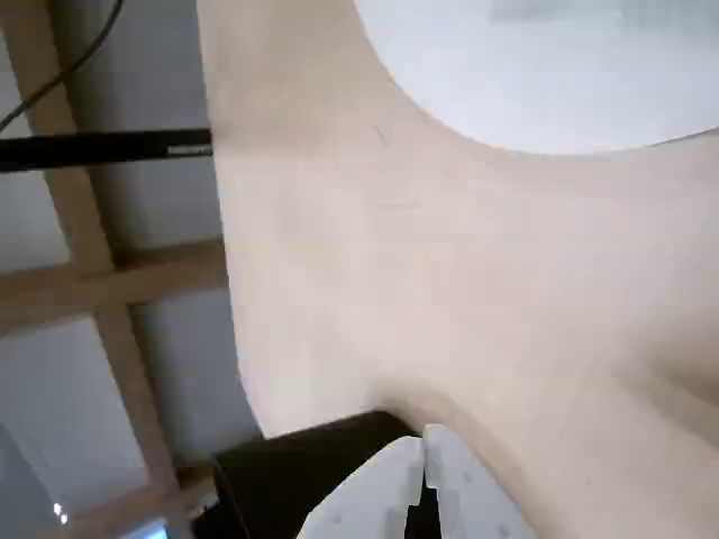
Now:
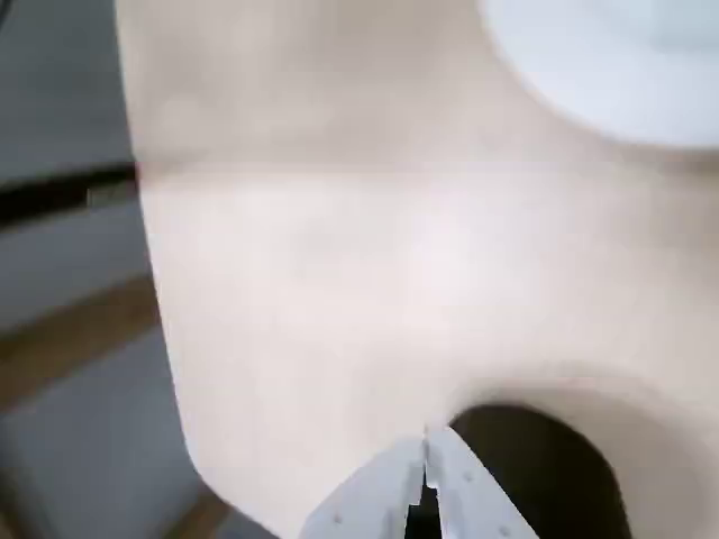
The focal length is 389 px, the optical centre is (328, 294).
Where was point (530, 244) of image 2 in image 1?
[410, 249]
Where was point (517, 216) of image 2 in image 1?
[399, 212]
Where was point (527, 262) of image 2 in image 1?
[408, 271]
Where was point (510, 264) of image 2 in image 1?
[394, 271]
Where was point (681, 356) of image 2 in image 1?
[561, 444]
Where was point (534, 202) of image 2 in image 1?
[413, 197]
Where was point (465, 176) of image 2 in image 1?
[359, 159]
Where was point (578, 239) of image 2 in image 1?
[451, 251]
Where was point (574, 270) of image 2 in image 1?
[447, 290]
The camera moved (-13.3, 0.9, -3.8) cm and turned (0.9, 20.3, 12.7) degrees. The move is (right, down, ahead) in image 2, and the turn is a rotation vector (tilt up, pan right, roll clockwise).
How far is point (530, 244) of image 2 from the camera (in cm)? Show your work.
Match in image 1: (410, 249)
Lens distortion: small
With the camera's turn undone = (410, 249) rotated by (-0.9, -20.3, -12.7) degrees = (261, 254)
Shift in x = 261 − 530 = -269 px
Pixels from centre = 261 − 328 = -67 px
Depth = (focal length × move right − pixels from centre × move ahead) / shift = (389 × (-13.3) − (-67) × (-3.8)) / (-269) = (-5173.7 − 254.6) / (-269) = -5428.3 / (-269) = 20.2 cm
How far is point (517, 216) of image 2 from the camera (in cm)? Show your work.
Match in image 1: (399, 212)
Lens distortion: small
With the camera's turn undone = (399, 212) rotated by (-0.9, -20.3, -12.7) degrees = (242, 220)
Shift in x = 242 − 517 = -275 px
Pixels from centre = 242 − 328 = -86 px
Depth = (focal length × move right − pixels from centre × move ahead) / shift = (389 × (-13.3) − (-86) × (-3.8)) / (-275) = (-5173.7 − 326.8) / (-275) = -5500.5 / (-275) = 20.0 cm
